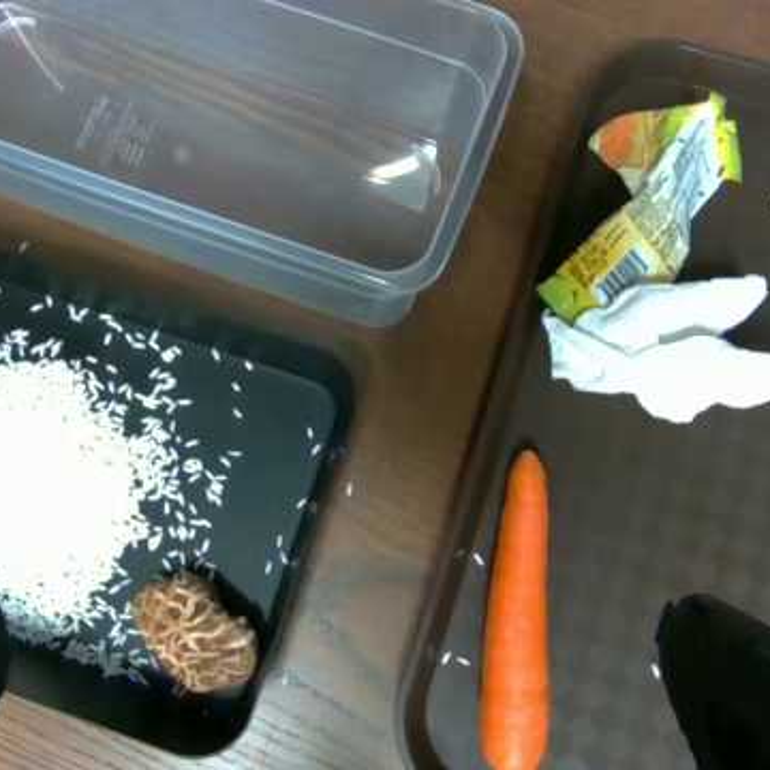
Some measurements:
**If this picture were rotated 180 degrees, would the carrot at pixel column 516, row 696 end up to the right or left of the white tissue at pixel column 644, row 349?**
Right.

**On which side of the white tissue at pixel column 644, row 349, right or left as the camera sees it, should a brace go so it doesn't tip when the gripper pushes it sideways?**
Right.

